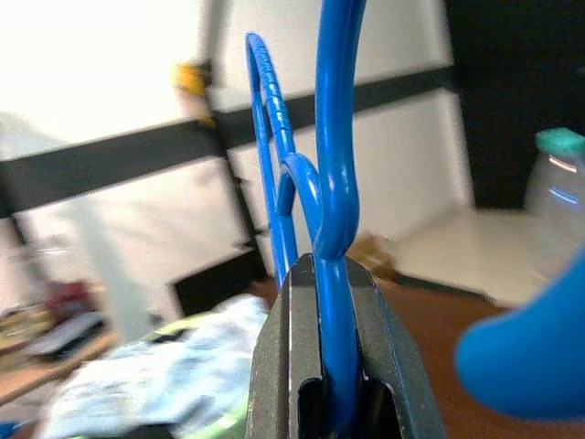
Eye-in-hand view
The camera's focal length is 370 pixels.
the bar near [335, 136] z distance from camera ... 6.3 cm
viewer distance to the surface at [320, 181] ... 6.5 cm
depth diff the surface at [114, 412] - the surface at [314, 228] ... 37.2 cm
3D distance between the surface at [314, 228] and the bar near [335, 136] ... 1.9 cm
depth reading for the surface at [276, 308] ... 7.8 cm
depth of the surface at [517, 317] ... 6.3 cm
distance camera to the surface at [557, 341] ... 5.1 cm
